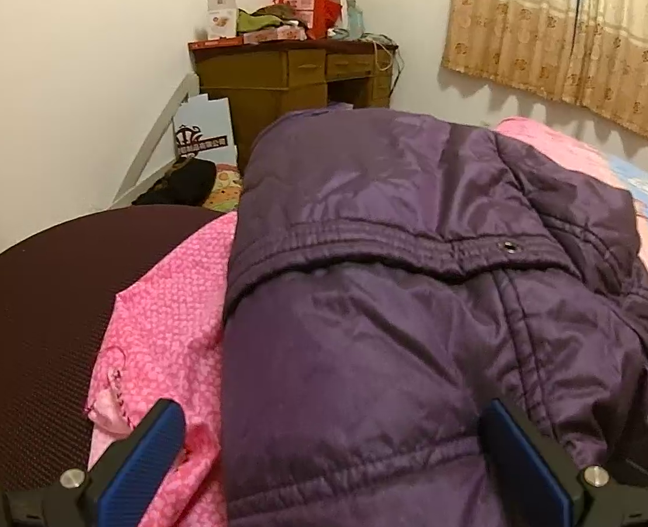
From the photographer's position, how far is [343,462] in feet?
0.24

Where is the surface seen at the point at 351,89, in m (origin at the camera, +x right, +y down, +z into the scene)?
(0.149, -0.977, 1.849)

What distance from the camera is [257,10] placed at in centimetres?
145.2

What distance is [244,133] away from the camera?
1503mm

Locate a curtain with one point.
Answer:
(569,7)

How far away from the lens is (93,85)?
1.09 m

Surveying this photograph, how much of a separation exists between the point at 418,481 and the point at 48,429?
0.21 m

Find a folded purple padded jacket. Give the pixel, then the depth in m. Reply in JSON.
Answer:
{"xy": [399, 282], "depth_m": 0.110}

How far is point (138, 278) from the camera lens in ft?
0.86

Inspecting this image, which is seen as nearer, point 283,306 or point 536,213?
point 283,306

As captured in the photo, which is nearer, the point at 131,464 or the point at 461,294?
the point at 131,464

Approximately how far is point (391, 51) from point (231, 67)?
1021 mm

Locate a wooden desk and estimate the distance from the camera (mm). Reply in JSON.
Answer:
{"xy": [294, 77], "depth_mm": 1310}

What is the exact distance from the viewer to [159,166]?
1517 mm

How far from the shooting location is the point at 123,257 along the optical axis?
0.29 m

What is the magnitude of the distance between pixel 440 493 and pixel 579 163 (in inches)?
36.20

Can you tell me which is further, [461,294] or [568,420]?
[461,294]

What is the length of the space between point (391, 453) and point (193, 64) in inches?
71.00

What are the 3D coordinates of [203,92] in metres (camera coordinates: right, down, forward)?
(-0.566, -0.822, 1.515)

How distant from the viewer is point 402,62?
1942mm
